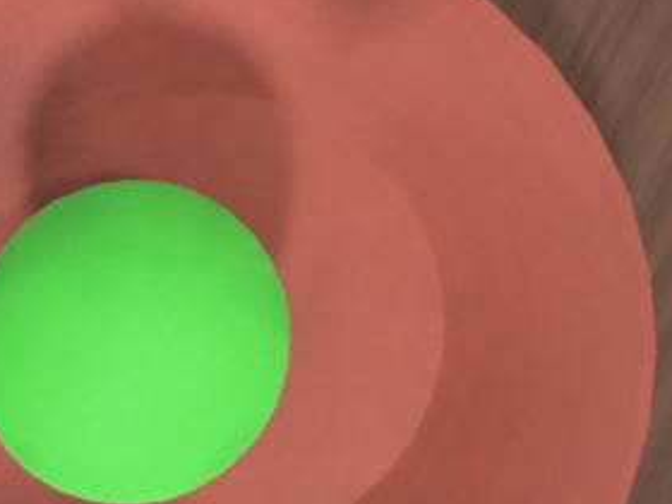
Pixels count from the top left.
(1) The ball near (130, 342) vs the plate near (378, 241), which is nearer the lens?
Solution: Going with the ball.
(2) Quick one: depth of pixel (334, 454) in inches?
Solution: I'd say 9.0 in.
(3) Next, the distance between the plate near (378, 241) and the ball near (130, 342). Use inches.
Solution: It's about 3.2 in.
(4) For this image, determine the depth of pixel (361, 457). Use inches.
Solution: Maybe 9.0 in.
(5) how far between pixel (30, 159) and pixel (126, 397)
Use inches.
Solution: About 3.3 in.
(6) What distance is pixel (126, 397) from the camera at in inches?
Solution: Around 6.2 in.
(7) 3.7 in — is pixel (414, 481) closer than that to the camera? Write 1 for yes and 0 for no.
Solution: 0
